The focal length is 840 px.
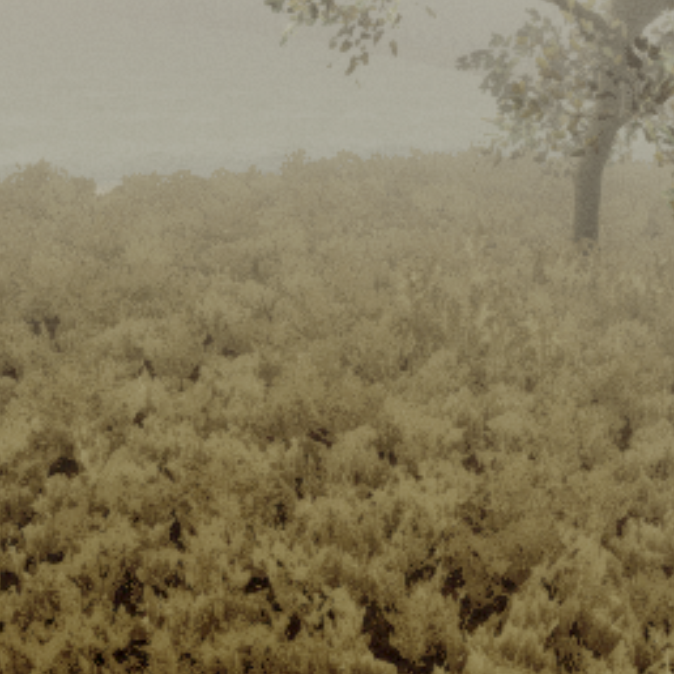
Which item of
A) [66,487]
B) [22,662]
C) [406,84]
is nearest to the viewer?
[22,662]

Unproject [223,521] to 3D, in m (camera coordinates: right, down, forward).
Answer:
(-0.71, 1.22, 5.71)

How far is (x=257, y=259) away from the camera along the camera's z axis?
40.0 ft

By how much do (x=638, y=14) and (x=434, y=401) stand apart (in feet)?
21.9

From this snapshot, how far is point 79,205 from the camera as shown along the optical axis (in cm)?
1456

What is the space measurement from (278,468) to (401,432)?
3.84 ft

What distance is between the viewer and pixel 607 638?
5.30m

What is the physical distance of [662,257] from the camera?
448 inches

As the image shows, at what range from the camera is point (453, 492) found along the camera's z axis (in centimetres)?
593

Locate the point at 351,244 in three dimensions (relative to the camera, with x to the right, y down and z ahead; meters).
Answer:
(0.27, -1.32, 11.98)

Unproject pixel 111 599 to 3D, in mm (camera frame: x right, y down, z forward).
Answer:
(-1483, 1781, 5966)

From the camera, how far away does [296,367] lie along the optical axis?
8.57 metres

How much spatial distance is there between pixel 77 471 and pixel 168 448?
768 mm

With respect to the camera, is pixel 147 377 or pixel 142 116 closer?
pixel 147 377

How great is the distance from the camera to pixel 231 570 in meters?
5.83

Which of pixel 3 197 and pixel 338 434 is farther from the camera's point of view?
pixel 3 197

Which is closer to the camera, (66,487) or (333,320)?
(66,487)

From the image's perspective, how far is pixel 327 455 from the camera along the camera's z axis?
7.08 metres

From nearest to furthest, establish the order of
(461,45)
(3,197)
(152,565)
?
(152,565) < (3,197) < (461,45)

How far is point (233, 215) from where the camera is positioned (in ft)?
44.0

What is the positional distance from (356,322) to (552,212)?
650 cm
